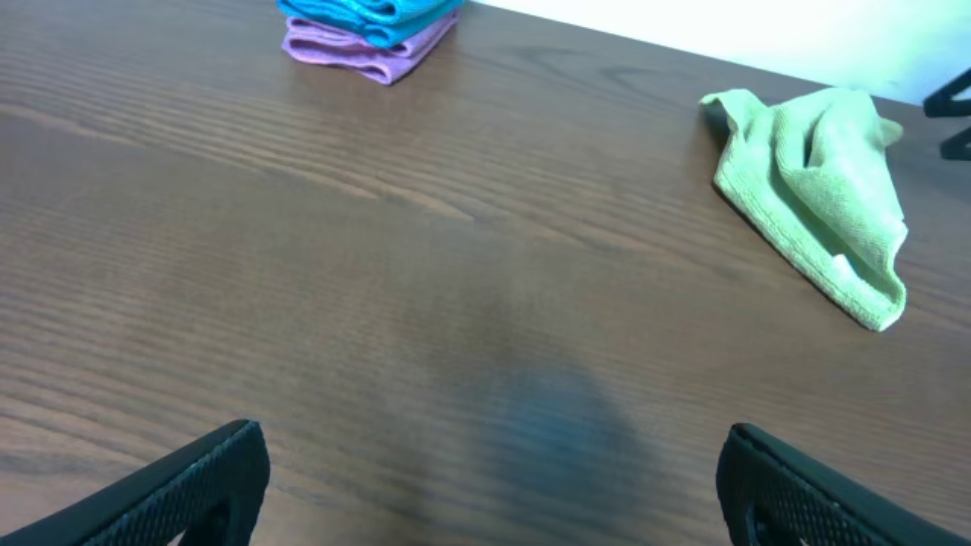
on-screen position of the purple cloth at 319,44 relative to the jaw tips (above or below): above
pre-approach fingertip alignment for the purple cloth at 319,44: 14 cm left, then 6 cm up
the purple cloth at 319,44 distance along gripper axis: 38 cm
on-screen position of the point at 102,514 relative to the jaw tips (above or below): below
